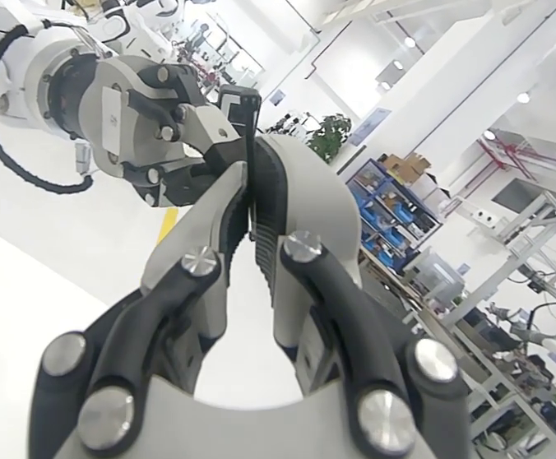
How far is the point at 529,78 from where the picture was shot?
564.1cm

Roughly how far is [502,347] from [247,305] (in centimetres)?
303.9

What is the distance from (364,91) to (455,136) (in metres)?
5.226

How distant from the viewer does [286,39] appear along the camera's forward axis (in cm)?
1012.4

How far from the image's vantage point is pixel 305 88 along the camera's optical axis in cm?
1011.1

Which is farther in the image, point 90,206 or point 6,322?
point 90,206

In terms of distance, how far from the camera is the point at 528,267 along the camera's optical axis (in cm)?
427.3

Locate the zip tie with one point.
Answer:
(252, 146)

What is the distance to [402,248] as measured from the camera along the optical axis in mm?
5623

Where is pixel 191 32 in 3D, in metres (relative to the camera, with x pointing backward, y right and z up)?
(-8.646, -2.273, 5.162)

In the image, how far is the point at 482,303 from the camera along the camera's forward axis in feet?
15.096

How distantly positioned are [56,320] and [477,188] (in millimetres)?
12088

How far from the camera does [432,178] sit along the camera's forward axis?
216.04 inches

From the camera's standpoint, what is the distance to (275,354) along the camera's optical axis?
2.603 m

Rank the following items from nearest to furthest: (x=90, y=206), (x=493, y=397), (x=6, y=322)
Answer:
(x=6, y=322) → (x=90, y=206) → (x=493, y=397)

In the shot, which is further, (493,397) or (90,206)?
(493,397)

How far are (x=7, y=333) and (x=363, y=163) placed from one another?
5.625 metres

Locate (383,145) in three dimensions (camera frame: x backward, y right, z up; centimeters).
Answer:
(-566.8, 162.0, 134.9)
